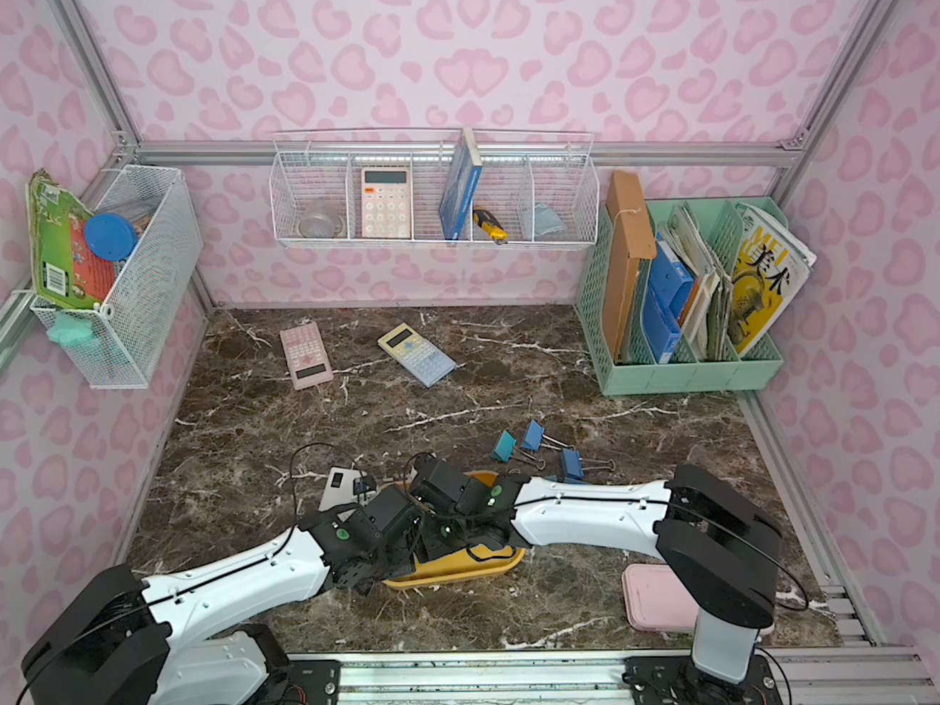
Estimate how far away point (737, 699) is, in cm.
64.1
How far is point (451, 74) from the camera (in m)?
0.89
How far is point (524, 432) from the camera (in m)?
1.00
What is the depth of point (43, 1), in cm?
76.2
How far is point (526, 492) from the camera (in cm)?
62.0
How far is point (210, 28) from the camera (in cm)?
83.6
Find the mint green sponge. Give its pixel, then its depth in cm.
(67, 327), 64.5 cm
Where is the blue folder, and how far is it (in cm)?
(670, 283), 97.9 cm
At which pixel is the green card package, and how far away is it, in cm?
(65, 272), 70.6 cm
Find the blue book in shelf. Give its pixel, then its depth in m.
(460, 190), 0.896 m
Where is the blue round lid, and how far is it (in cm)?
(112, 238), 76.4 cm
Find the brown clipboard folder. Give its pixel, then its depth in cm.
(632, 241), 85.1 cm
